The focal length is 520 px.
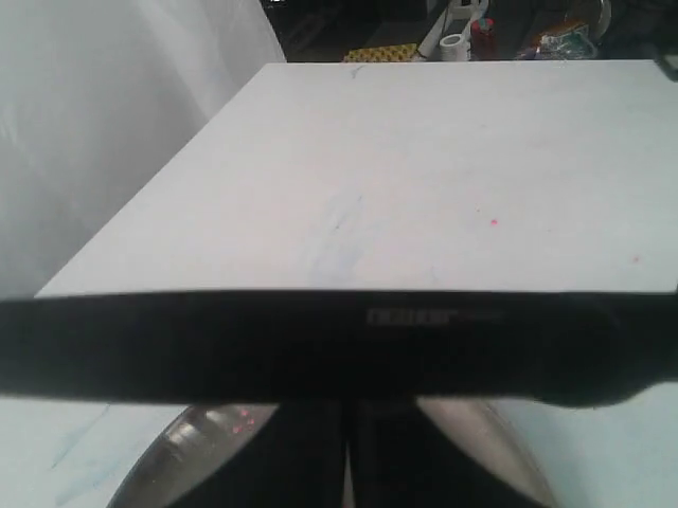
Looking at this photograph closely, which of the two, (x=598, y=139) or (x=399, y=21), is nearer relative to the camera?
(x=598, y=139)

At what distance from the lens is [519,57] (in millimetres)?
1872

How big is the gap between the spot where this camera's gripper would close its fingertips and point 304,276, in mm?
306

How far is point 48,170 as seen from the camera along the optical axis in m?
0.557

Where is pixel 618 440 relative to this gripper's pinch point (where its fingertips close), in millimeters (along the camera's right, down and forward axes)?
(146, 79, 158)

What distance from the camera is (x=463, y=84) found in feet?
1.861

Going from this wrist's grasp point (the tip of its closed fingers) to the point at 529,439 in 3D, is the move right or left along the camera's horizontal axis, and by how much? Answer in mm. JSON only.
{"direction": "right", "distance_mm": 103}

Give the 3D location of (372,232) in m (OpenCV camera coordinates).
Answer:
(0.029, 0.001, 0.439)

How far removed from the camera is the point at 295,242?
1.497 ft

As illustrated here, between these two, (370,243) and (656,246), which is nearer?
(656,246)

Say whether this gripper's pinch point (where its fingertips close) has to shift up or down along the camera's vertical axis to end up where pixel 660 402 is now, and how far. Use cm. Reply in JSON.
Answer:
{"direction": "down", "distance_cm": 6.1}

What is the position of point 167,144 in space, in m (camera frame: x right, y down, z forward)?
(-0.220, -0.112, 0.677)

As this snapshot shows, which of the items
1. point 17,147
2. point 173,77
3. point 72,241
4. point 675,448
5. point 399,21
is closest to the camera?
point 675,448

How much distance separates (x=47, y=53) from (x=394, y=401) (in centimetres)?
57.9

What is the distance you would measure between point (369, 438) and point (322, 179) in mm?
445

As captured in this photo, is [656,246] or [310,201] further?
[310,201]

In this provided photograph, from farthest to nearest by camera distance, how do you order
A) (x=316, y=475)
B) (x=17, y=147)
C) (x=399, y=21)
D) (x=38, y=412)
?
(x=399, y=21) > (x=17, y=147) > (x=38, y=412) > (x=316, y=475)

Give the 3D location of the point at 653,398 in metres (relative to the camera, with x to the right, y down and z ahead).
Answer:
(0.172, 0.091, 0.287)

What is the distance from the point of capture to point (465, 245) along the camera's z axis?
40.2 centimetres

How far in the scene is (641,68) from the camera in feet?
1.649

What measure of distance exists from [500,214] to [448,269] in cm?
6.8

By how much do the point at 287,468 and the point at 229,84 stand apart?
721 mm

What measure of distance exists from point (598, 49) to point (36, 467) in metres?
2.029

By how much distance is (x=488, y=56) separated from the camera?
6.119 feet

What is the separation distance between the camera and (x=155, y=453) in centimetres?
33.1

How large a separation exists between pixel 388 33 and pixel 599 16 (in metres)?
0.810

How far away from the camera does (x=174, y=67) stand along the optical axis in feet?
2.165
